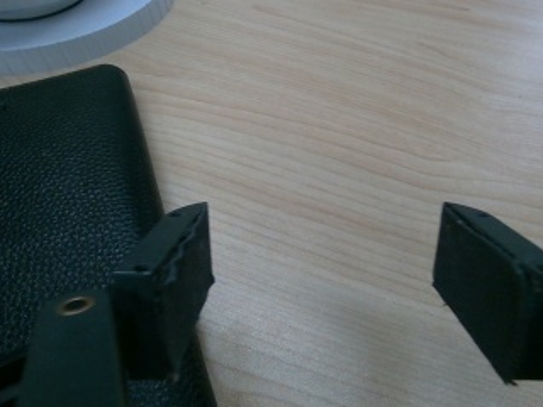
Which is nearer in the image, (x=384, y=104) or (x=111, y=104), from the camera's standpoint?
(x=111, y=104)

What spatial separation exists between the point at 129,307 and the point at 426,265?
11.4 cm

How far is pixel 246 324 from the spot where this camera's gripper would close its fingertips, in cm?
4.8

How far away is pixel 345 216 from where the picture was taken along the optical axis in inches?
6.12

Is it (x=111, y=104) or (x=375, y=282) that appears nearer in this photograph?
(x=375, y=282)

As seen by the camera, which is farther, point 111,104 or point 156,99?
point 156,99

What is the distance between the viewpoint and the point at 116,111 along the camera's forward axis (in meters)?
0.173

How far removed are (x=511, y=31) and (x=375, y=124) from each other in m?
0.139

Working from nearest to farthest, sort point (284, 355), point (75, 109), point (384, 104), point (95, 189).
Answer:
1. point (284, 355)
2. point (95, 189)
3. point (75, 109)
4. point (384, 104)

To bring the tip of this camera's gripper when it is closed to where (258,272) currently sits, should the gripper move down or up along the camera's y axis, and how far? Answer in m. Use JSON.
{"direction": "down", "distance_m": 0.020}

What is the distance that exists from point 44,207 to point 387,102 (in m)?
0.167

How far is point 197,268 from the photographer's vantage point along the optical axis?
0.084m

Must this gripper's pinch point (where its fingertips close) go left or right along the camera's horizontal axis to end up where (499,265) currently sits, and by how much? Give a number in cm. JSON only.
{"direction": "right", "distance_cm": 3.0}

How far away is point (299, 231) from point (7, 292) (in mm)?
102

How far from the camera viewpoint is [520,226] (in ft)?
0.491

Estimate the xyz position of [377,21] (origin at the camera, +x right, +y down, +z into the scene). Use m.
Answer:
(0.072, -0.123, 0.244)

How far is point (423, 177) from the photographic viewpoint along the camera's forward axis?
0.547 feet

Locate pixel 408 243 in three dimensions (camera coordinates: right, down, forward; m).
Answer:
(0.056, 0.016, 0.147)

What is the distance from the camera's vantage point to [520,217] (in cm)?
15.2

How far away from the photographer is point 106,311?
0.210 ft

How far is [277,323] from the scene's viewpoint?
13.1cm

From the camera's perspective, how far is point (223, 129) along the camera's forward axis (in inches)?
7.38

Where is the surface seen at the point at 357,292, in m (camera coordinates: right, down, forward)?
(0.032, 0.033, 0.136)

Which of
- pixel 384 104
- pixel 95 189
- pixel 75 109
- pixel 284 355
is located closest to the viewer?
pixel 284 355

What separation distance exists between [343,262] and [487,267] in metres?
0.073

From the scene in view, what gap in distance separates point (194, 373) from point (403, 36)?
0.228m

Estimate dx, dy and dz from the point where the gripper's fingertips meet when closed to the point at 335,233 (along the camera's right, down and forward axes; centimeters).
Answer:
(1.1, 0.6, 3.9)
